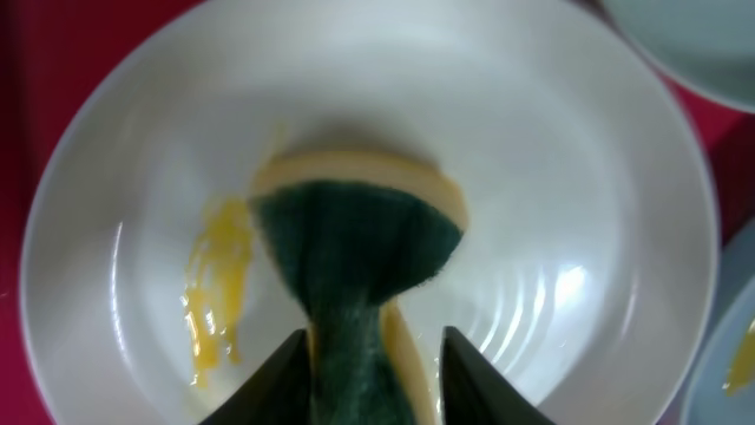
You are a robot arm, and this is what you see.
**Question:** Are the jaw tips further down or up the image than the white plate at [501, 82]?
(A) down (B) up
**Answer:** A

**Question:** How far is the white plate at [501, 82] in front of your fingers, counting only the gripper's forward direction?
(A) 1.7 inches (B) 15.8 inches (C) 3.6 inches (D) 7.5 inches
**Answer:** A

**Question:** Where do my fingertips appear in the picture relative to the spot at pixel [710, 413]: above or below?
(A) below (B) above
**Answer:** B

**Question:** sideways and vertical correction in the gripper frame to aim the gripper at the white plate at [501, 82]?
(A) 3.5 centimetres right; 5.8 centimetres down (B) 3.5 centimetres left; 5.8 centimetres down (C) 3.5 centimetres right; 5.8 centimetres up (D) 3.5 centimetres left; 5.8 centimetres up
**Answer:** C

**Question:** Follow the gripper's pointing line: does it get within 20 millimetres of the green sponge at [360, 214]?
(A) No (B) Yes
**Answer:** A

